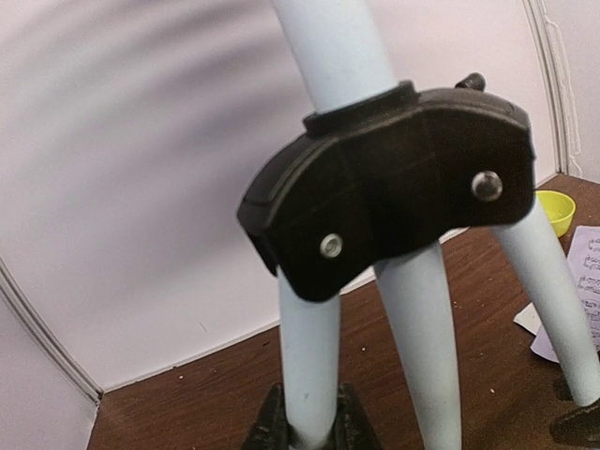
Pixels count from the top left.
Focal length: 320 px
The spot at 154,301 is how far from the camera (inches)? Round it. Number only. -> 19
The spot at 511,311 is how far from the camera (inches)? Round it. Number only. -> 13
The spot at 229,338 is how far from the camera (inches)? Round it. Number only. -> 21
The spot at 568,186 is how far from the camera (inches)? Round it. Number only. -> 20
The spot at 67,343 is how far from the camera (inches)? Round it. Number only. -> 19
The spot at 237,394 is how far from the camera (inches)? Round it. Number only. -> 16
